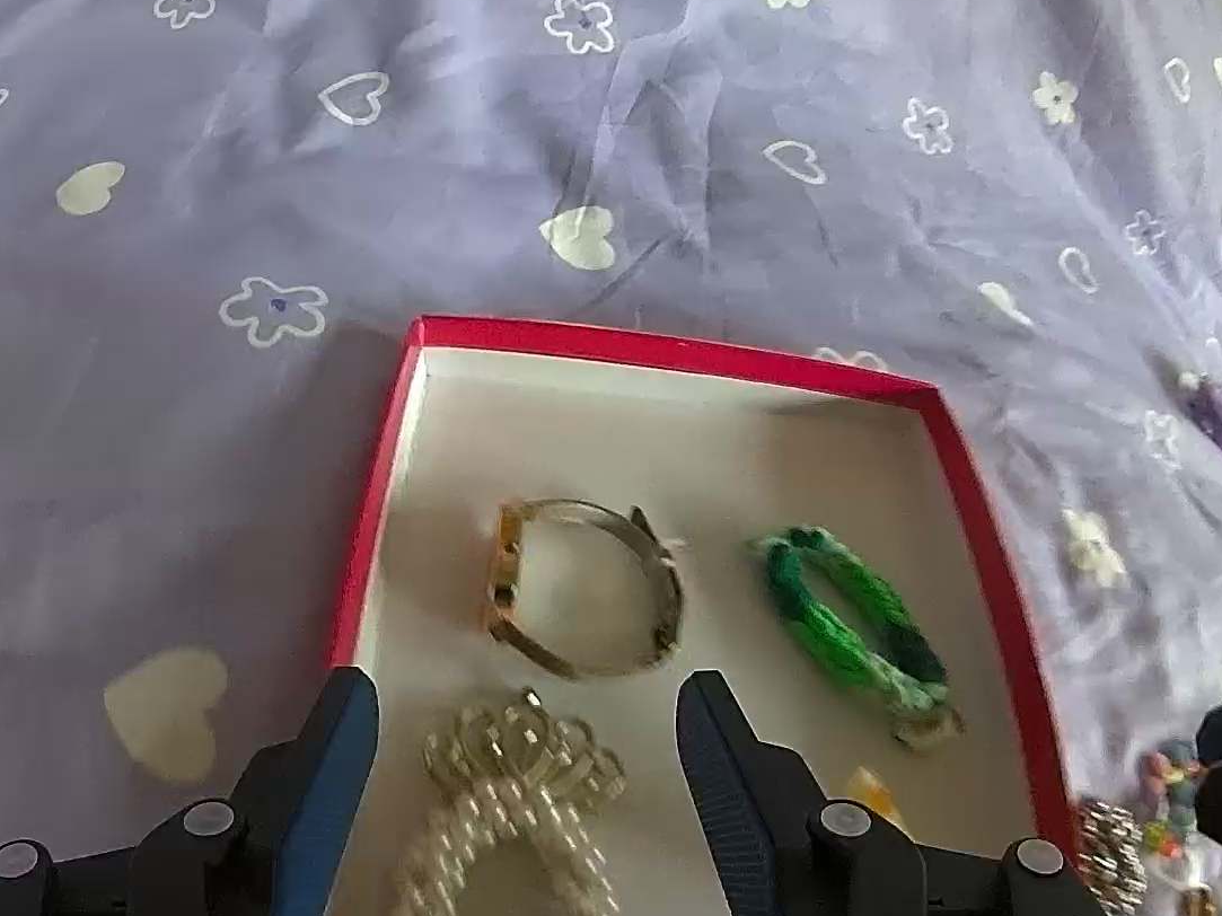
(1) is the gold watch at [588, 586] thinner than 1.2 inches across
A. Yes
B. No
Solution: B.
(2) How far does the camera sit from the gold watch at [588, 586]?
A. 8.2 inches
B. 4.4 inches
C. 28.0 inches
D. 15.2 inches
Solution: A.
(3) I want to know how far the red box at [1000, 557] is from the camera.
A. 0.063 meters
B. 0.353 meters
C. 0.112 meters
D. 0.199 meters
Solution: D.
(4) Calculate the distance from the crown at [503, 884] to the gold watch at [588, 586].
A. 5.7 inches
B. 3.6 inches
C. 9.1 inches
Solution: B.
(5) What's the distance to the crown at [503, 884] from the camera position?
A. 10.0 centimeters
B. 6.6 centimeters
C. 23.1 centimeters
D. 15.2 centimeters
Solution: D.
